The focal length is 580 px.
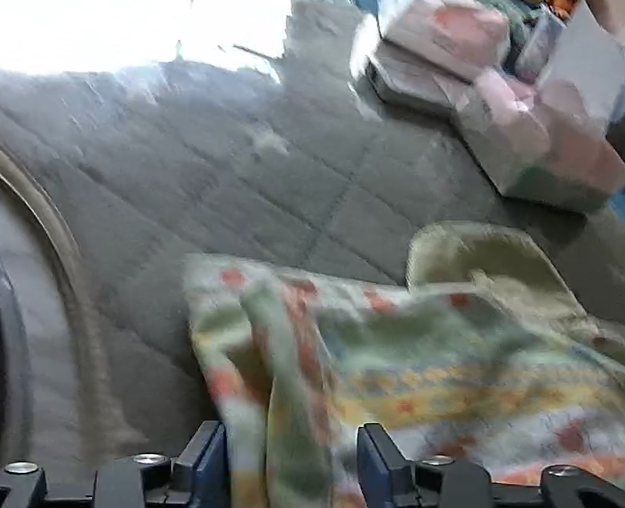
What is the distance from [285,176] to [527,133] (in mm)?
180

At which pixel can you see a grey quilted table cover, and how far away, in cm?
(149, 153), 26.0 cm

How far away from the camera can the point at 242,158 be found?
0.287 metres

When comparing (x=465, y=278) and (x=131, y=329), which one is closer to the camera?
(x=131, y=329)

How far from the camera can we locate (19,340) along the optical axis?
0.171m

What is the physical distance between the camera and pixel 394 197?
0.323m

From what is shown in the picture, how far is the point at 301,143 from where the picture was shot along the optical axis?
0.319 metres

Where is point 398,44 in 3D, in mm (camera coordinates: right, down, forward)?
(78, -191, 499)

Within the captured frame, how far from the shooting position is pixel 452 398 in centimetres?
20.5

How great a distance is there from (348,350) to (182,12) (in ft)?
0.935

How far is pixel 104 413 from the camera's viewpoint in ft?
0.550

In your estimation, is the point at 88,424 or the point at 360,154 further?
the point at 360,154

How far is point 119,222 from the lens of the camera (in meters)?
0.222

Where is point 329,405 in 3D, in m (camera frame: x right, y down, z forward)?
(0.006, 0.048, 0.182)

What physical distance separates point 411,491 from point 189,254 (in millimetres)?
148

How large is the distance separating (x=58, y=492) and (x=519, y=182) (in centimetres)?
35.7

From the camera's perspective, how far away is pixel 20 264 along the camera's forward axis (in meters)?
0.189

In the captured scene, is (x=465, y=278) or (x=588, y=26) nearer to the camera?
(x=465, y=278)
